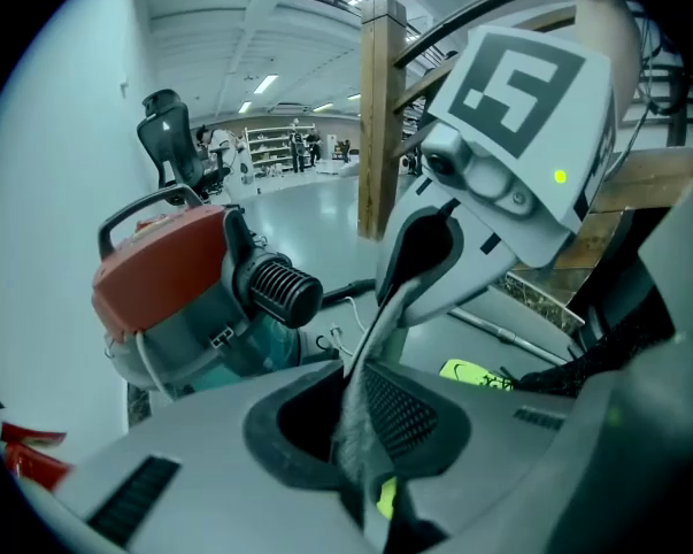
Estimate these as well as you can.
- Depth of the spot at (193, 212) from the viewer? (in inches) Number only.
= 6.3
- The spot at (387, 291) or the spot at (503, 195): which one is nearer the camera?
= spot at (503, 195)
- What depth does the camera see the spot at (316, 190) at? (in inches) Number only.
= 83.8
- Which one is deeper in the image, the spot at (369, 287) or the spot at (453, 237)?
= spot at (369, 287)
